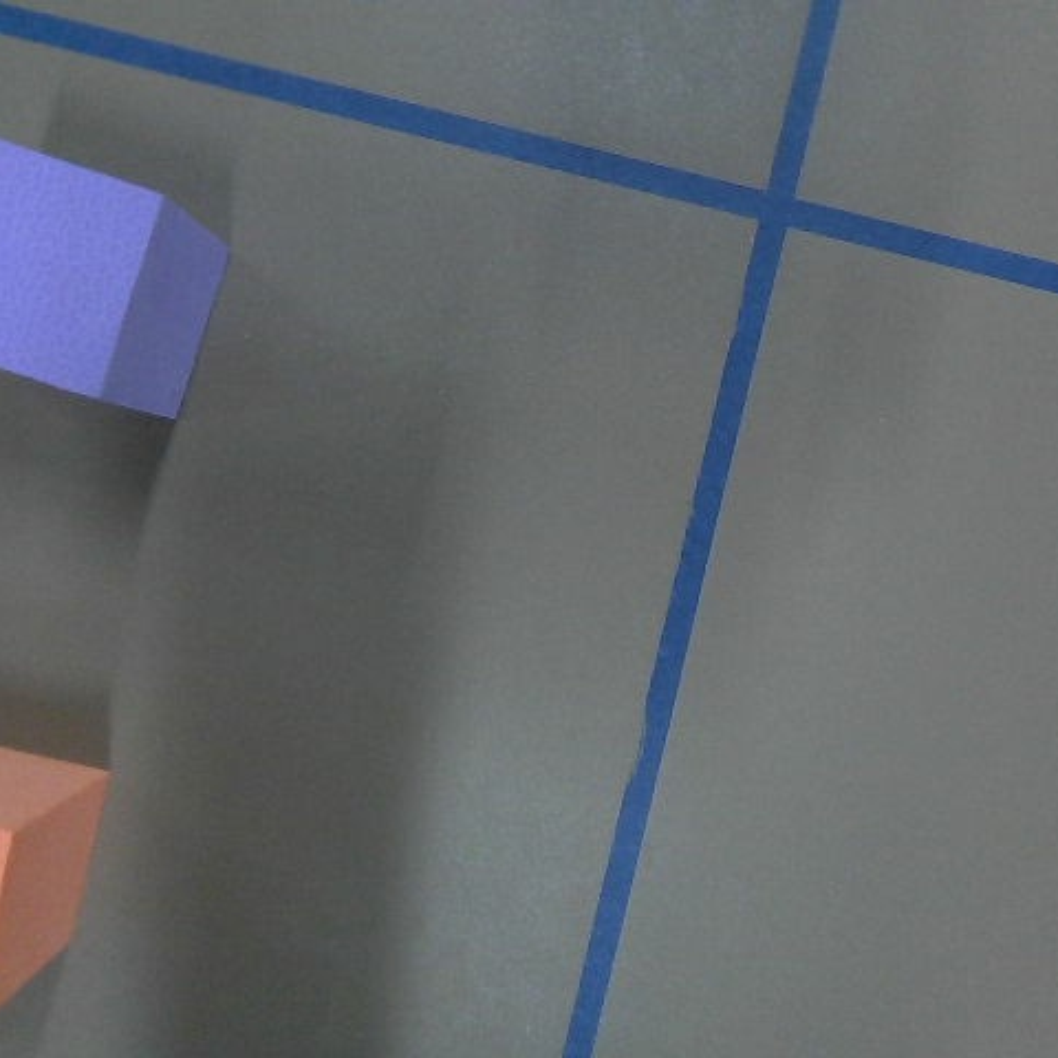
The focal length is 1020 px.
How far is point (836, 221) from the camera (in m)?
0.354
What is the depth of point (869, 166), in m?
0.355
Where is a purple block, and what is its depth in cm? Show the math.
Position in the image: (60, 274)
Edges: (31, 376), (98, 173)
Apparent span = sqrt((98 - 31)^2 + (376 - 173)^2) = 214 px
Real span ≈ 6.0 cm
Distance from the camera = focal length * real span / apparent span = 1020 * 6.0 / 214 = 28.6 cm
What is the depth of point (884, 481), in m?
0.357
